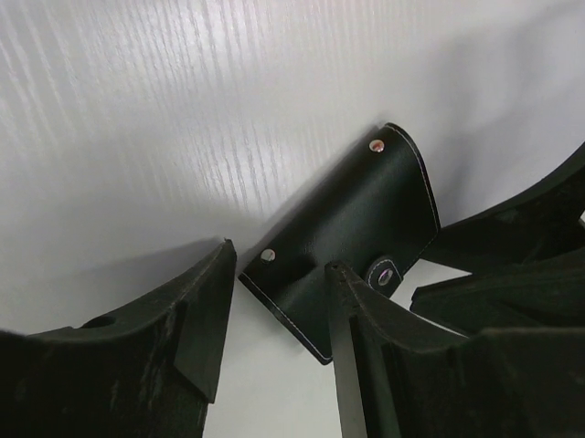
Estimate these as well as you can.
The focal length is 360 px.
> How far away does the wallet near 375,210 sit from the point where this was shot (centimetres)? Just the number.
16.9
> Please tell me whether the surface at 159,165 or the surface at 421,301 is farther from the camera.
surface at 421,301
> In this photo, does the surface at 530,237 lie less than 50 centimeters from the point the shot was taken from? Answer yes or no.
yes
> What's the depth of the surface at 376,201 in this frame (centimetres)? Just the number.
16.8
> What's the distance to the surface at 114,112 from the camera position (centimetres)? Just the number.
11.2
> Of the surface at 482,61 and the surface at 219,93, which sits deeper in the scene?
surface at 482,61
